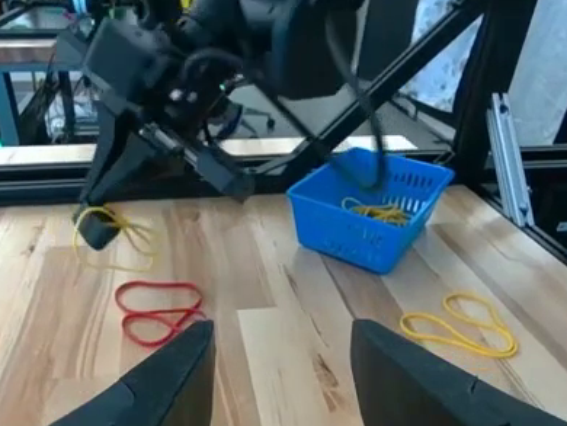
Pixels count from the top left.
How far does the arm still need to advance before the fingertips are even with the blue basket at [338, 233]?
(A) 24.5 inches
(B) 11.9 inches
(B)
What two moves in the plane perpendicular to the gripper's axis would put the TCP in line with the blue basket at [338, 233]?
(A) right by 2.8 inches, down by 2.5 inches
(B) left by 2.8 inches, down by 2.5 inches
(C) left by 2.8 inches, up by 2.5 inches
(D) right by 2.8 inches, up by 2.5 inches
(A)
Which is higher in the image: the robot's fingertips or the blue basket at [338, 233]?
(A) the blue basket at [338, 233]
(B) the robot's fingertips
(A)
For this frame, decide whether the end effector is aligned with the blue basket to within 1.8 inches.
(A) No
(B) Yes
(A)
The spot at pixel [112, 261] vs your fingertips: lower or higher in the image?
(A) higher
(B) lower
(A)
